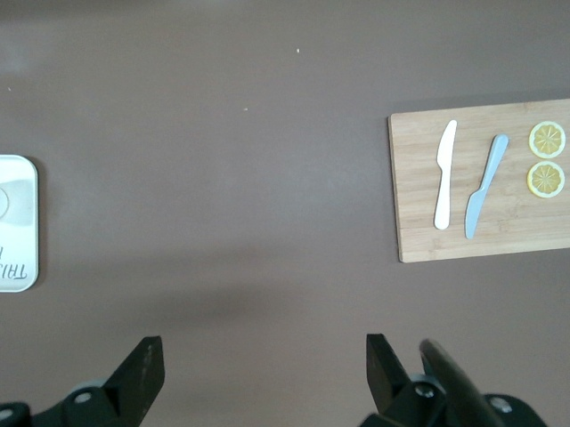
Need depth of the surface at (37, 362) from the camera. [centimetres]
56.2cm

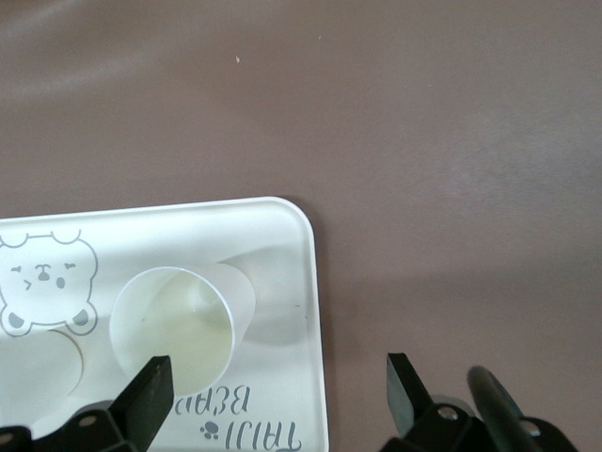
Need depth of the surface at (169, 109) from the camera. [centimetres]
29.0cm

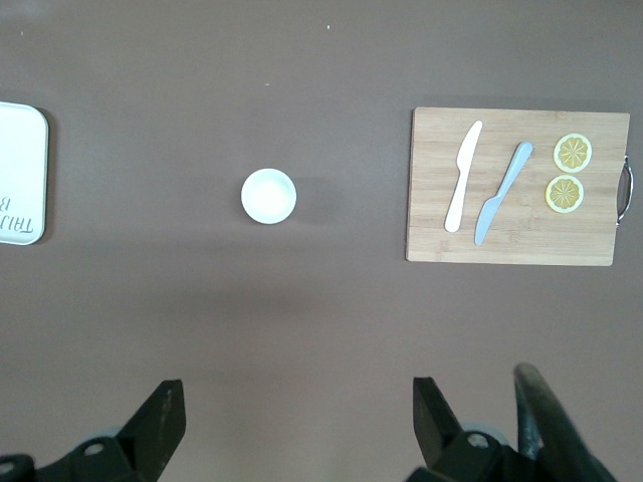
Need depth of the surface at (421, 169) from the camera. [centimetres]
60.2cm

